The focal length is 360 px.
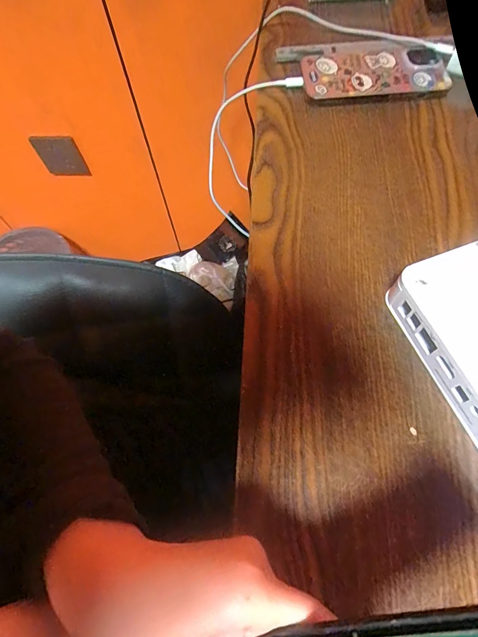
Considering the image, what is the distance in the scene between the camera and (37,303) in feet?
1.510

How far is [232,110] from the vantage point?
2.005 ft

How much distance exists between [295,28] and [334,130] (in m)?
0.147

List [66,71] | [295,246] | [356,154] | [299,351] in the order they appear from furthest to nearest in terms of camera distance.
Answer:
[66,71] > [356,154] > [295,246] > [299,351]

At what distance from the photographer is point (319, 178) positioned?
32.1cm

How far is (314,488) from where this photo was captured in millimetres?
221

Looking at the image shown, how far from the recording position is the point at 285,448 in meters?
0.231

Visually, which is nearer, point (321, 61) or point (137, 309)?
point (321, 61)

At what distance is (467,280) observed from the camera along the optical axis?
0.784ft

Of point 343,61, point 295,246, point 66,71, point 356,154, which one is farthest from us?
point 66,71

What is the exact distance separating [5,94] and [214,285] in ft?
1.598

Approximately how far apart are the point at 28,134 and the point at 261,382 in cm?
70.6

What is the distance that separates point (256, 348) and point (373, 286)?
0.102 metres

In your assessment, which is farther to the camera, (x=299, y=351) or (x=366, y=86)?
(x=366, y=86)

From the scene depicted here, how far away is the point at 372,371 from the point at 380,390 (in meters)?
0.014

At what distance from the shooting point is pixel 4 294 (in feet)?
1.481

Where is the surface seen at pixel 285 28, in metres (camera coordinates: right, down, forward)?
(0.050, -0.316, 0.393)

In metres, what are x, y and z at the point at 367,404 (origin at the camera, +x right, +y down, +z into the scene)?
(0.085, 0.058, 0.240)

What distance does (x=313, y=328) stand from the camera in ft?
0.873

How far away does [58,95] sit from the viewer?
541 mm

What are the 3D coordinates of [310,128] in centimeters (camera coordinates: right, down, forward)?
(6.8, -18.1, 34.3)

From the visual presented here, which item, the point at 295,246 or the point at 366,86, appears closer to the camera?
the point at 295,246

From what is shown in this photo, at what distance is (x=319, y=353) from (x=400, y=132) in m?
0.235
